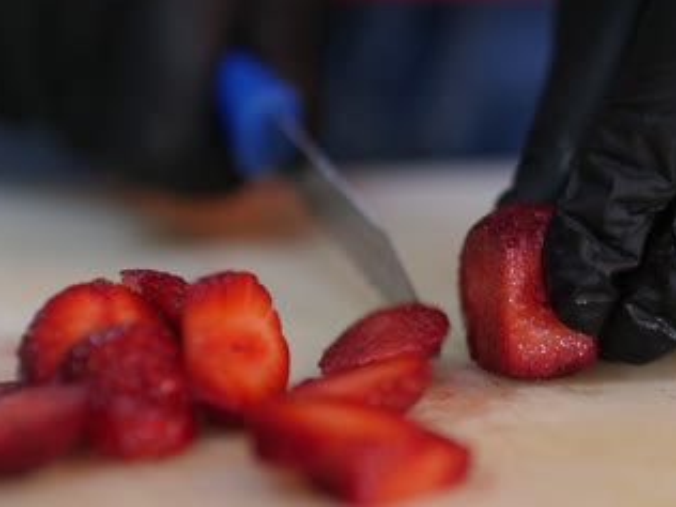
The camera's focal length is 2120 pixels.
Q: Let me know the depth of the blue knife handle. Report lengths in m.
A: 0.53
Q: Would a ruler show the blue knife handle as wider than 0.037m?
A: No
Q: How wide is the knife from the gripper's point of view? Report lengths in m.
A: 0.02
Q: From this vantage point, how far off is the strawberry slice at pixel (516, 300)? Report lengths in m.
A: 0.41
Q: how long is the strawberry slice at pixel (516, 300) actually, not in the image
Report lengths in m.
A: 0.03
